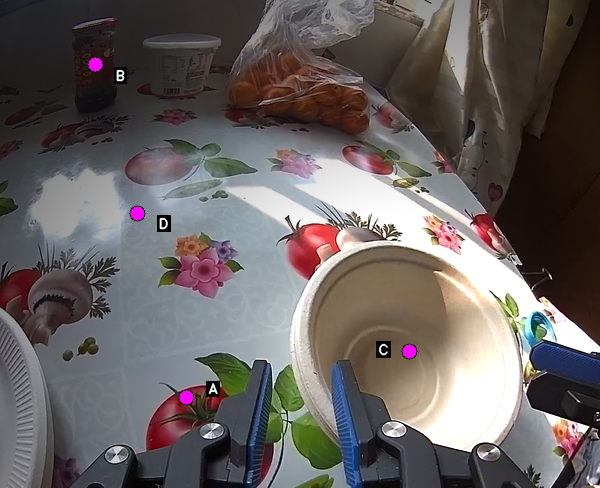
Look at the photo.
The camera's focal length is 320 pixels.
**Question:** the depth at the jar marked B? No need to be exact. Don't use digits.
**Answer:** three hundred seven millimetres

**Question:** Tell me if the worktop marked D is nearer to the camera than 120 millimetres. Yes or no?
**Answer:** no

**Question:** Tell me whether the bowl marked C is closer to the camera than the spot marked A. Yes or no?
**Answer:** no

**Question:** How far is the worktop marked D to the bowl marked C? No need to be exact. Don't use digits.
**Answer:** two hundred thirty millimetres

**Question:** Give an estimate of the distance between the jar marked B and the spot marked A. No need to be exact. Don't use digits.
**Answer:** four hundred twenty-four millimetres

